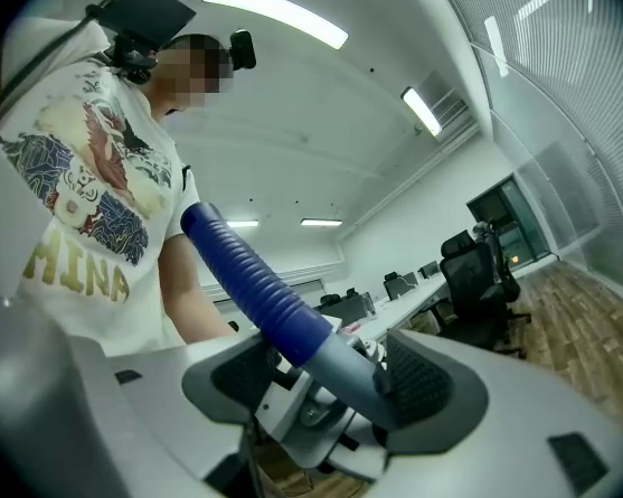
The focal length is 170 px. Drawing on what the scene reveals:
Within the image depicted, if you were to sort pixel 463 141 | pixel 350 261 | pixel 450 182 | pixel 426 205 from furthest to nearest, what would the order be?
pixel 350 261 → pixel 426 205 → pixel 450 182 → pixel 463 141

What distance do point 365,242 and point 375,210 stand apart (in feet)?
3.367

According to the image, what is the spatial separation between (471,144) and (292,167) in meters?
3.844

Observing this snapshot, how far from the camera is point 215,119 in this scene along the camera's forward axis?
1.846 meters

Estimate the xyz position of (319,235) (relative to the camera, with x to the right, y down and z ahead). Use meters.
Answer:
(0.254, -0.440, 5.505)

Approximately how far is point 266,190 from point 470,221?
4.429m

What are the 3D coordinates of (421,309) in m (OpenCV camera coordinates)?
(0.976, 0.550, 1.286)

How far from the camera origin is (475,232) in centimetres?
190.3

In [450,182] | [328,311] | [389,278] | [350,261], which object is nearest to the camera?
[328,311]

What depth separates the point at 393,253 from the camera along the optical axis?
4245mm

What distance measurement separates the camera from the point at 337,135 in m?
2.711

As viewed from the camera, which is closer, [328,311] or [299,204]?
[328,311]

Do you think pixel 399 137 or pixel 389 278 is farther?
pixel 389 278

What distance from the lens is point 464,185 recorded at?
2.627m

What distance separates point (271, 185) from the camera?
11.091 feet

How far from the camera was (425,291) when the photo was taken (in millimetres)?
1714

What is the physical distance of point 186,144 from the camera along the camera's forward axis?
1992mm

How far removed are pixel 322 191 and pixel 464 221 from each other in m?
3.366

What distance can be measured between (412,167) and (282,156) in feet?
9.904

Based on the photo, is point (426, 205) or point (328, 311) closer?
point (328, 311)

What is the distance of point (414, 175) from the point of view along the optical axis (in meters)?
3.329

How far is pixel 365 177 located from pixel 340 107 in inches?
78.66

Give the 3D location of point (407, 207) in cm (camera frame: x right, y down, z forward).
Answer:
(241.1, -105.3, 378.4)
